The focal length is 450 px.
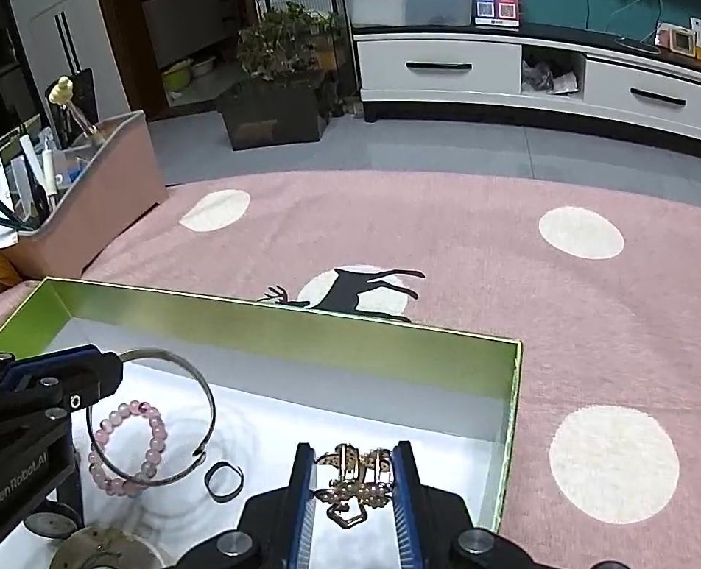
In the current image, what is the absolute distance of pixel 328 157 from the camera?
1550 mm

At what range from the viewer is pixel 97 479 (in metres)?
0.21

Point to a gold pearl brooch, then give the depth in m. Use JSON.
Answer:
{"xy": [356, 486], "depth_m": 0.107}

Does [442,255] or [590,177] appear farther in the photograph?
[590,177]

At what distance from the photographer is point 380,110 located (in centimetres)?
172.8

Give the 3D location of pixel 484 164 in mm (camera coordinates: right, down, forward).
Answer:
(429, -398, 1399)

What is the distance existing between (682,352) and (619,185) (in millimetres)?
1276

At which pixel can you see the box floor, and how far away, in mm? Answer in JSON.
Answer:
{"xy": [176, 408], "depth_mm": 243}

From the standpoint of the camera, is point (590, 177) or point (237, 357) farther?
point (590, 177)

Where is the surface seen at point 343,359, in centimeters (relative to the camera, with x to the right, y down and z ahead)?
(-0.3, 3.3, 19.6)

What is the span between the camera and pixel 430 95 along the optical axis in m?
1.60

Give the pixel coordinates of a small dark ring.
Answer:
[224,482]

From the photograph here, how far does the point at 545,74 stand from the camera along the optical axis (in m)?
1.47

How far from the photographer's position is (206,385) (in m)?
0.25

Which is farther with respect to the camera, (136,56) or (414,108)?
(136,56)

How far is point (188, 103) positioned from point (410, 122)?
5.121 feet

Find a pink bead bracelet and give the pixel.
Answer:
(128, 449)

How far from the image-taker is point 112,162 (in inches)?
15.29

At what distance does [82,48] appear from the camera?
207.1 cm

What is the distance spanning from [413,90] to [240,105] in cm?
65.6

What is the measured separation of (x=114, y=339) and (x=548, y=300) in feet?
0.92
